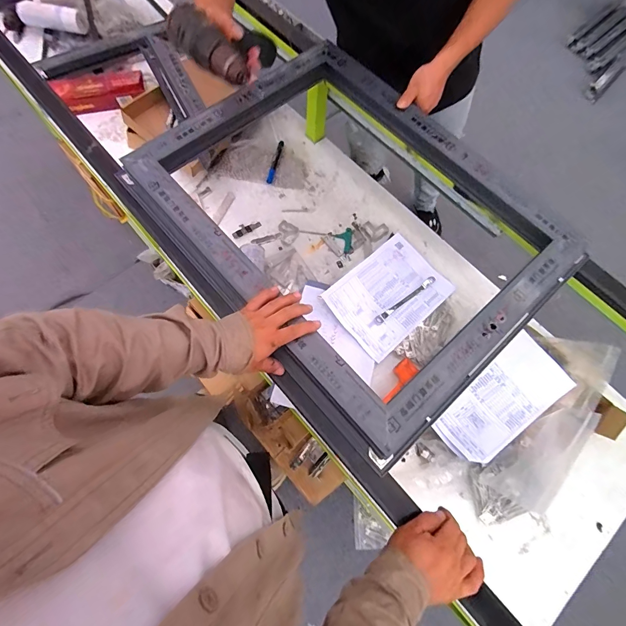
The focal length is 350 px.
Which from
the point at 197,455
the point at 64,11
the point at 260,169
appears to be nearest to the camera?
the point at 197,455

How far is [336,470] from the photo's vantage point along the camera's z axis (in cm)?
105.2

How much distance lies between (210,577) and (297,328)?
1.096 feet

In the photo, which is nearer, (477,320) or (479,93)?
(477,320)

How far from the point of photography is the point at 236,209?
38.29 inches

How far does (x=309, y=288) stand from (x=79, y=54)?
40.59 inches

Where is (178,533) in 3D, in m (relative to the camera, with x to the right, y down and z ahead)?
(-0.102, 0.167, 0.266)

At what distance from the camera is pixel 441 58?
2.271ft

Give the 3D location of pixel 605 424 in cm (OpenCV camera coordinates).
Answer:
(60.1, 22.9, 72.4)

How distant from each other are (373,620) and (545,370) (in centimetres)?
62.1

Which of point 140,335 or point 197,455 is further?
point 140,335

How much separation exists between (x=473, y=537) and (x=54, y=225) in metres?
2.100

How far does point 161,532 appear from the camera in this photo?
0.256 meters

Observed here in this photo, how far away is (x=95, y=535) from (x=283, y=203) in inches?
35.50

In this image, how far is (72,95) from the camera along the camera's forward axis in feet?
3.379

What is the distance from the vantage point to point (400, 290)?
2.878 feet

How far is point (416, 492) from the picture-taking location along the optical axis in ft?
2.406

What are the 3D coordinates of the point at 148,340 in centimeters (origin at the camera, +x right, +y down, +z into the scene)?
(-19.0, 3.1, 40.5)

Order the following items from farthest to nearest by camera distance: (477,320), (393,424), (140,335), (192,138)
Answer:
(192,138) > (477,320) > (393,424) > (140,335)

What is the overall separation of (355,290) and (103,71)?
105.3 cm

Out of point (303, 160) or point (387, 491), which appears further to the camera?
point (303, 160)

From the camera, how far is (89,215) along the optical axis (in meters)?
1.746

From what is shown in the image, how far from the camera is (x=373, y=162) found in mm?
1176
